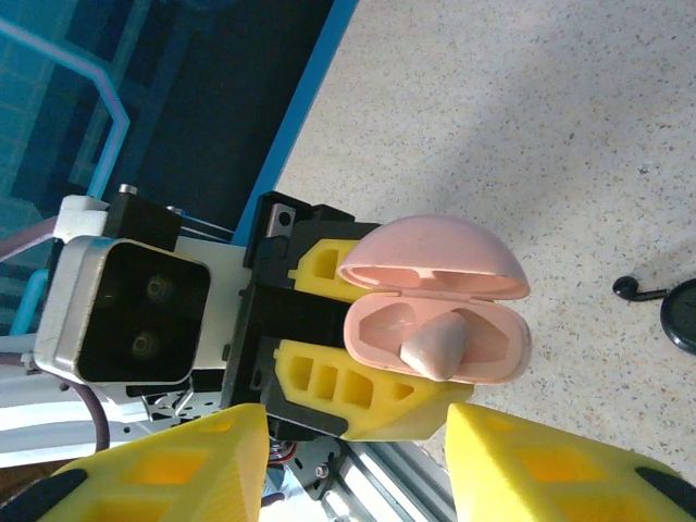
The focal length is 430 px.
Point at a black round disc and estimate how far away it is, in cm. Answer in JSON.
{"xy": [678, 312], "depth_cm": 25.8}
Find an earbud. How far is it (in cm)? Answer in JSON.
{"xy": [624, 287], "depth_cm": 29.0}
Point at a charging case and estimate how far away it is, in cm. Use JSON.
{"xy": [429, 266], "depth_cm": 10.4}
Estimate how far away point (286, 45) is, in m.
0.666
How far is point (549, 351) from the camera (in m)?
0.322
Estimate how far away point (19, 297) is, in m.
0.573
